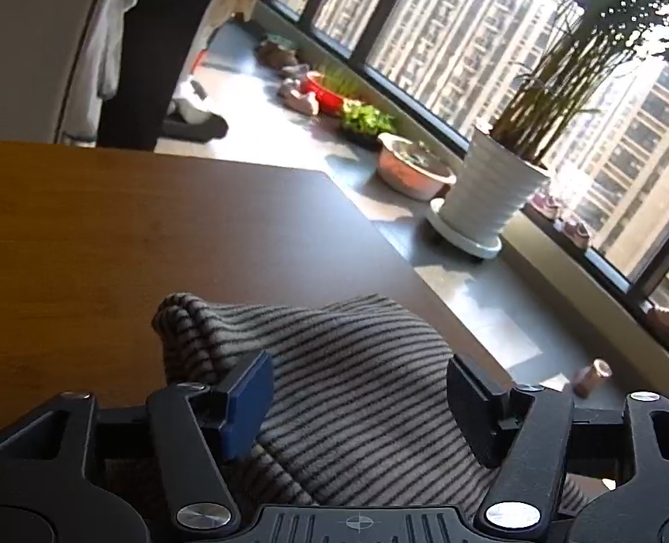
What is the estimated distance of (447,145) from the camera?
2273 mm

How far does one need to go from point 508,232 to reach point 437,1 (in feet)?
4.339

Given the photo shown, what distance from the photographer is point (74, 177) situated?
0.308 metres

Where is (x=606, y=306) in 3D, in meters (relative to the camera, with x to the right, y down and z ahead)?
(0.988, 0.140, 1.734)

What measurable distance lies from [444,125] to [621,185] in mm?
916

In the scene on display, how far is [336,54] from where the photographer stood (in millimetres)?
2879

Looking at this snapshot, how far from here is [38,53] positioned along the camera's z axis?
56.8 centimetres

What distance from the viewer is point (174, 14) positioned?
112.3 centimetres

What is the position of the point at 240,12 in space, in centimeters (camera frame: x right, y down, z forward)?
(-30.2, -80.8, 149.2)

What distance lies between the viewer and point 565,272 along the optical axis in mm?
1855

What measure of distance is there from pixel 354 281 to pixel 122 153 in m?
0.194

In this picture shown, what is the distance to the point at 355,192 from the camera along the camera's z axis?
192.1 centimetres

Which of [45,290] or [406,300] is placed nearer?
[45,290]

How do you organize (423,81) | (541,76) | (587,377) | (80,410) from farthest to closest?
(423,81), (541,76), (587,377), (80,410)

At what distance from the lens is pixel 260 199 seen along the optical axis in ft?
1.300

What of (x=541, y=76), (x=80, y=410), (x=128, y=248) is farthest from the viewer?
(x=541, y=76)

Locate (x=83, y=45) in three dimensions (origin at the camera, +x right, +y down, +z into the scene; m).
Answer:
(-0.346, -0.302, 0.609)

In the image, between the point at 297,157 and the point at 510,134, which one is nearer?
the point at 510,134

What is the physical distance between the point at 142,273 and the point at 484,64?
7.715 feet

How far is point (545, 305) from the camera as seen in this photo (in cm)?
182.8

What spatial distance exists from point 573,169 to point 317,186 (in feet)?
5.803

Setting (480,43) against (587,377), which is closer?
(587,377)

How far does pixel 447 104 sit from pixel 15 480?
260.2 centimetres
